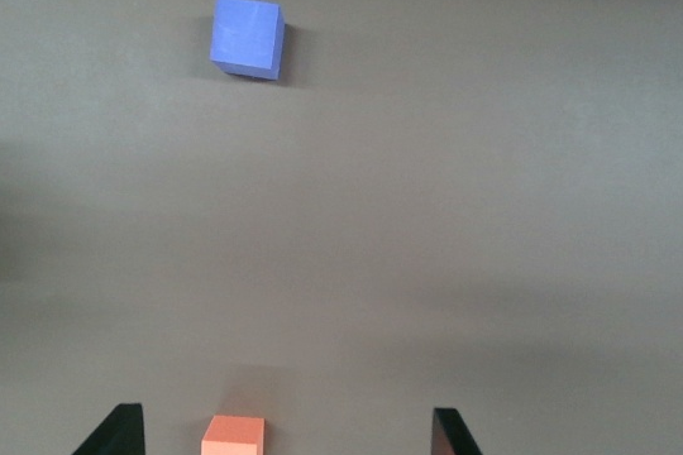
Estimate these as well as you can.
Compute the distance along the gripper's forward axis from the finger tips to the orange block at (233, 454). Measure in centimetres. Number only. 33.9
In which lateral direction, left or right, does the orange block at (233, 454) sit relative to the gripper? left
